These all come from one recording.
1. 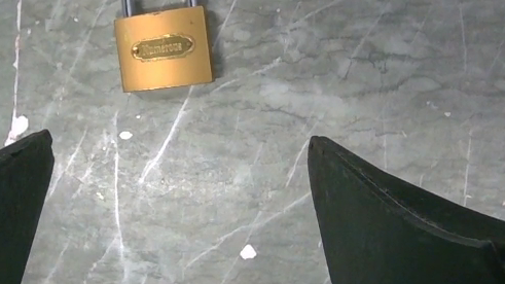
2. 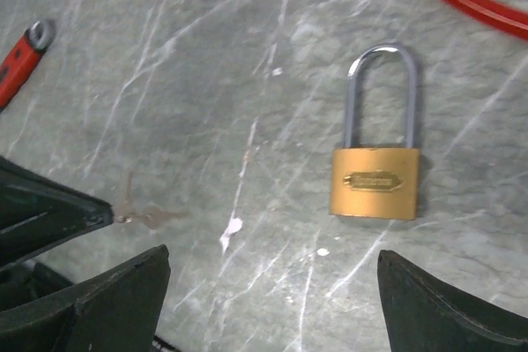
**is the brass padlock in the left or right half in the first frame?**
Left

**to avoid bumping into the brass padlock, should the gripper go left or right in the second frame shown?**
Left

